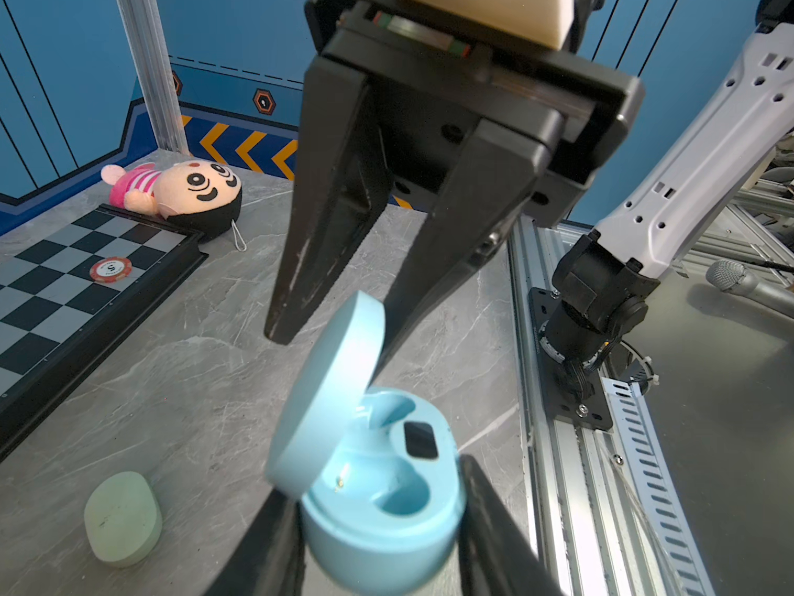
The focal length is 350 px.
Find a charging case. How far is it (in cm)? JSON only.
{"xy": [369, 533], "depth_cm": 6.7}
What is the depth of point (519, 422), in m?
0.38
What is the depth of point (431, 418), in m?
0.09
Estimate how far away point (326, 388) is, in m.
0.07
